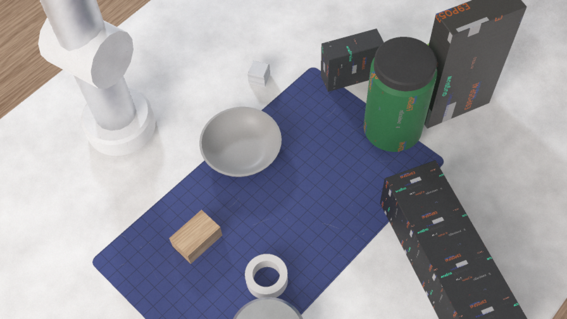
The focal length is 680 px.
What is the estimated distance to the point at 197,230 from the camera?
81.4 cm

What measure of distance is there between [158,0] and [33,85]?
43.27 inches

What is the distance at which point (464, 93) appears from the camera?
86.8cm

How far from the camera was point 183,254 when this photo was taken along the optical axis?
0.811m

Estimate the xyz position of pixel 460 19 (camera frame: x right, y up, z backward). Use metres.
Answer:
(0.195, 0.154, -0.754)

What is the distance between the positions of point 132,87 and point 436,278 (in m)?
0.493

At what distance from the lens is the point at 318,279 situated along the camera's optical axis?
0.803 meters

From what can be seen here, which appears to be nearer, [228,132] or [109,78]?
[109,78]

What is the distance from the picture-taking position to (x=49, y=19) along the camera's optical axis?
2.335 ft

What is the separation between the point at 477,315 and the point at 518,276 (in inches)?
4.63

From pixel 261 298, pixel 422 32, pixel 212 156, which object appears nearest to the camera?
pixel 261 298

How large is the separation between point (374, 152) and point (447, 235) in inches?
6.86

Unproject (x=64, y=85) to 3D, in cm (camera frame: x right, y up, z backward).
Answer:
(-30.8, 10.5, -96.2)

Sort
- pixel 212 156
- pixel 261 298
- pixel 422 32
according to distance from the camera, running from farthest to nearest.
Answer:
pixel 422 32 → pixel 212 156 → pixel 261 298

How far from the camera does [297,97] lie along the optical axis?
0.938 meters

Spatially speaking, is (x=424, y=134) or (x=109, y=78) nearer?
(x=109, y=78)

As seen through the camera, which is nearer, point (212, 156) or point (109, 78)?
point (109, 78)

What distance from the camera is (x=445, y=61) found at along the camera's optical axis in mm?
783

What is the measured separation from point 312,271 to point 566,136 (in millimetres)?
382

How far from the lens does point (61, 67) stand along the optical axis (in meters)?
0.775

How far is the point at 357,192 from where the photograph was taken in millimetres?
860

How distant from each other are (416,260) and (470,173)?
0.156 m

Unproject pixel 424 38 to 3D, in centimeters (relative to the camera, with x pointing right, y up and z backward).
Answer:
(20.3, 17.3, -98.3)
